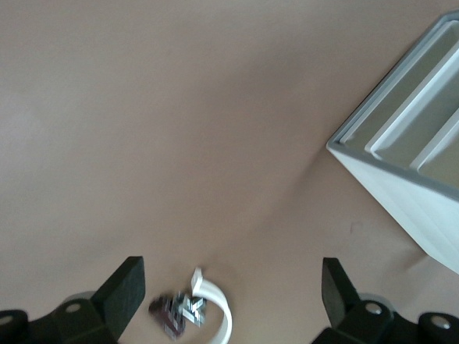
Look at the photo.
- Where does the white curved clip at pixel (204, 289) lie vertically with respect to the gripper's line of approach, according to the wrist camera? Answer in inches.
- You need 6.0 inches down.
- How far does the TCP still need to travel forward to reach the level of the white curved clip at pixel (204, 289)? Answer in inches.
- 10.6 inches more.
- Which way is the white curved clip at pixel (204, 289), left or right of the gripper jaws?
- I'm going with left.
